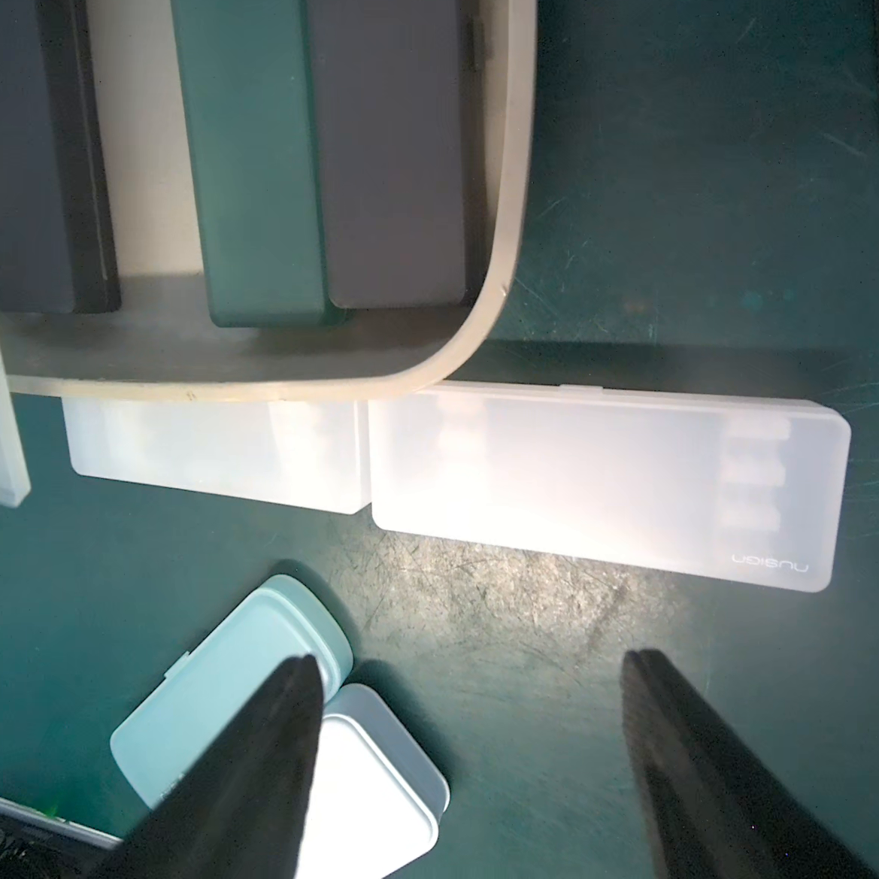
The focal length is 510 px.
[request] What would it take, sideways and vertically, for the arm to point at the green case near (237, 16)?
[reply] 10.0 cm to the left, then 13.3 cm up
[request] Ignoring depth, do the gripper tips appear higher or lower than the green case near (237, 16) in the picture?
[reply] lower
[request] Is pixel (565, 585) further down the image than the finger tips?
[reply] no
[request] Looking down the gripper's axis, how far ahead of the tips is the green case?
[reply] about 20.0 cm
